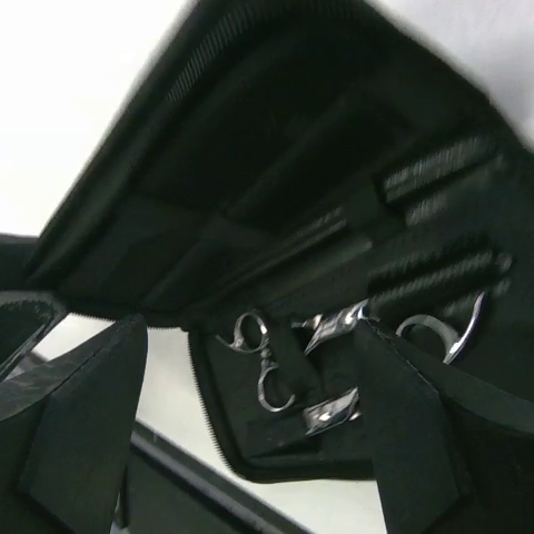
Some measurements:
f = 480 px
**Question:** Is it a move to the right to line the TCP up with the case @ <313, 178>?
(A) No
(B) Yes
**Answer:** B

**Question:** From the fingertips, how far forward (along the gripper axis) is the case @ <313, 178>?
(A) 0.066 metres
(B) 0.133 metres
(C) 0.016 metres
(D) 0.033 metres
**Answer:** A

